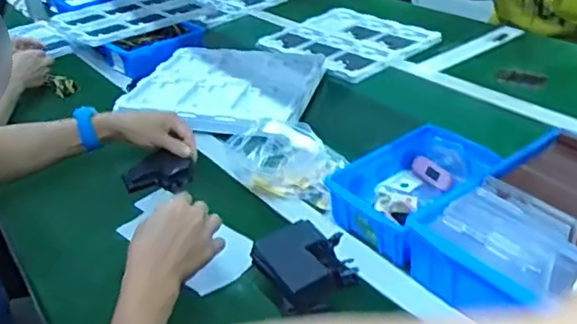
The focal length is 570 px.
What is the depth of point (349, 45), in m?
1.25
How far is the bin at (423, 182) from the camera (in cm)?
71.0
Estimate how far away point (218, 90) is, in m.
1.04
